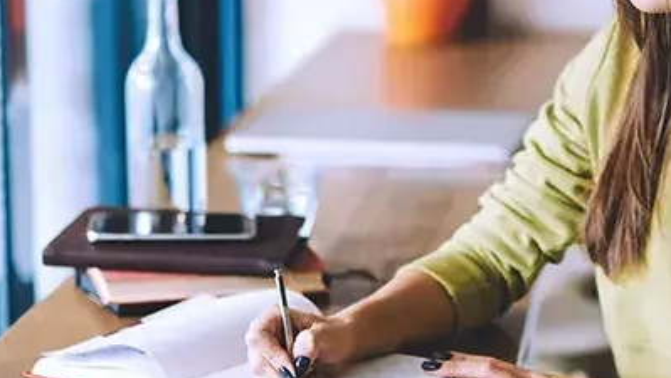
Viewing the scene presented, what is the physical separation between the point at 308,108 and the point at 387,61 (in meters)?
0.40

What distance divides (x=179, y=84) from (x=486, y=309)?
55 cm

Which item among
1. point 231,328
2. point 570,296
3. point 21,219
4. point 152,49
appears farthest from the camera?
point 570,296

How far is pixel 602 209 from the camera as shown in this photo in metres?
1.48

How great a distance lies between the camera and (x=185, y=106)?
75.0 inches

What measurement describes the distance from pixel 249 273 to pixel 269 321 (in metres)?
0.21

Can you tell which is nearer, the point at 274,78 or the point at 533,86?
the point at 533,86

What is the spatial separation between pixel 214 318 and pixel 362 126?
2.95 ft

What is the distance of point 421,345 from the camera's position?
57.3 inches

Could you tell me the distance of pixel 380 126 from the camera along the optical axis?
2270 millimetres

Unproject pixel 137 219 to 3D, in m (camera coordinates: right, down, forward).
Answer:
(-0.20, 0.03, 1.66)

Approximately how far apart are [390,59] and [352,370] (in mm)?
1489

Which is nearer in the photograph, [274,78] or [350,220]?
[350,220]

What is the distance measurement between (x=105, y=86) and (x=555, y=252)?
4.63 ft

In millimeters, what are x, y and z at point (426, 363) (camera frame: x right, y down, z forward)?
(74, 143, 1362)

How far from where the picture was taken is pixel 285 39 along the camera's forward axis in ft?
10.3

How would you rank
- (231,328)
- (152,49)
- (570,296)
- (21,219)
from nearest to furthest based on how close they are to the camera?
(231,328)
(152,49)
(21,219)
(570,296)

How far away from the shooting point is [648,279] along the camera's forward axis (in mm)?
1459

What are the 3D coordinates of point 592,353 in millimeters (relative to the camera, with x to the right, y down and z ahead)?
(430, 276, 2776)

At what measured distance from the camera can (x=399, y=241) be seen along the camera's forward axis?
1.80 m

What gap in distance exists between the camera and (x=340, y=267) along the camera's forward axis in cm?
168

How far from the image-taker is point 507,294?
5.07ft

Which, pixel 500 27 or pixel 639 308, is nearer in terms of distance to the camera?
pixel 639 308
